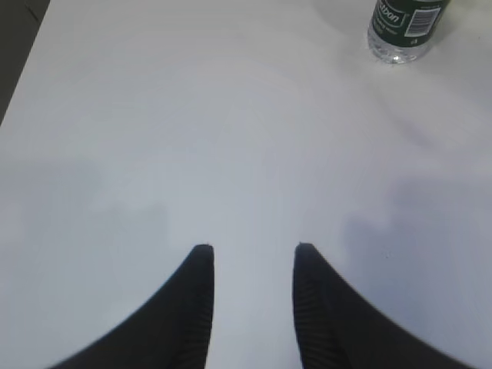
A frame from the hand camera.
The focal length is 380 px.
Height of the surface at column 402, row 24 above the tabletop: 5.4 cm
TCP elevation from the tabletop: 19.1 cm
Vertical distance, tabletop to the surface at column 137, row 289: 0.0 cm
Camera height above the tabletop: 31.5 cm
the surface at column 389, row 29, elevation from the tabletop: 4.2 cm
